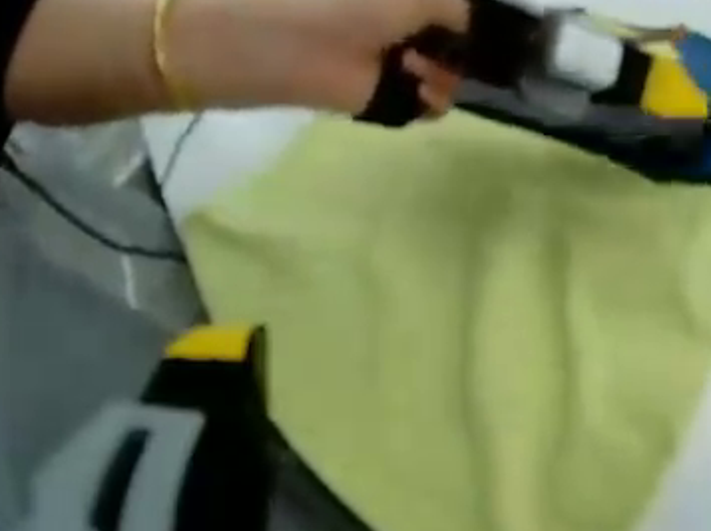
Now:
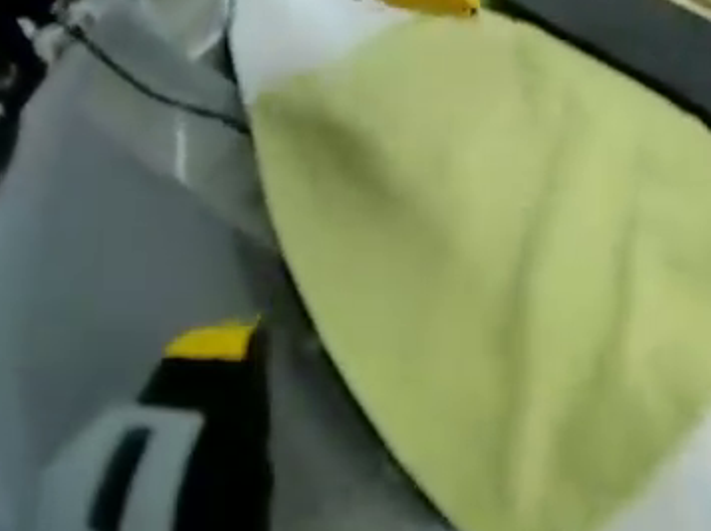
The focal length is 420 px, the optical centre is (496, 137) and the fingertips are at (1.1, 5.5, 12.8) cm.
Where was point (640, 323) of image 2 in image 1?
[590, 366]
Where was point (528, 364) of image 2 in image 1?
[492, 429]
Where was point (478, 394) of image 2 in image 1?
[451, 467]
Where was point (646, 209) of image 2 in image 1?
[572, 253]
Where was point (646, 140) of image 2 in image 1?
[557, 186]
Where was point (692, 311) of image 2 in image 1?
[640, 340]
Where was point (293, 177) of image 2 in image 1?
[232, 289]
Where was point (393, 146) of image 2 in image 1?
[321, 244]
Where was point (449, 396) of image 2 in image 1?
[424, 475]
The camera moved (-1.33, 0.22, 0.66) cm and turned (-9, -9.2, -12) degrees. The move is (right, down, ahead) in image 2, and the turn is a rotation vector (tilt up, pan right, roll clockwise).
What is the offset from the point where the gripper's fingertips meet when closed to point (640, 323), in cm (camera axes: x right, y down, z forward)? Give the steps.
In image 1: (590, 366)
Lens distortion: too large to triangulate
Depth by eye ≈ 15.8 cm
Right of the camera ≈ 6.1 cm
Down from the camera ≈ 7.9 cm
Offset = (right, down, depth) - fingertips = (6.1, 7.9, 15.8) - (1.1, 5.5, 12.8) = (5.0, 2.4, 3.0) cm
Is that point where the fingertips would close? no
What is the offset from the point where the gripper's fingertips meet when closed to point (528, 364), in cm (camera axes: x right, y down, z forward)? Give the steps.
In image 1: (492, 429)
Lens distortion: too large to triangulate
Depth by eye ≈ 15.6 cm
Right of the camera ≈ 1.3 cm
Down from the camera ≈ 9.5 cm
Offset = (right, down, depth) - fingertips = (1.3, 9.5, 15.6) - (1.1, 5.5, 12.8) = (0.2, 4.0, 2.8) cm
Is that point where the fingertips would close? no
